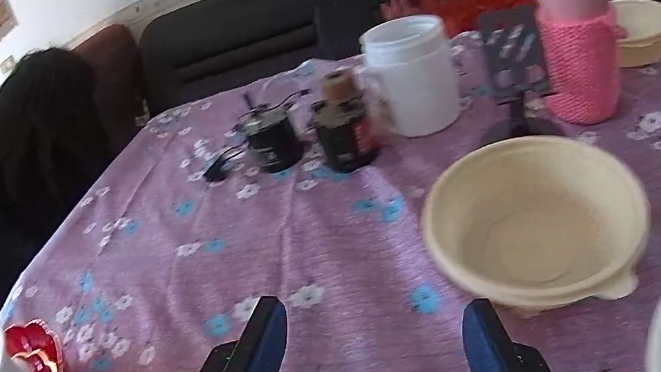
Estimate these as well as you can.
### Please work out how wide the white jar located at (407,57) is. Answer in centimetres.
about 8.2cm

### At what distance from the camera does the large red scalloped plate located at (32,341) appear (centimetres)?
about 28.9cm

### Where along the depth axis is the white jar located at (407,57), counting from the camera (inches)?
about 15.1in

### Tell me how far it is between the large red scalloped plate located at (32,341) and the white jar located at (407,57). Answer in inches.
about 18.0in

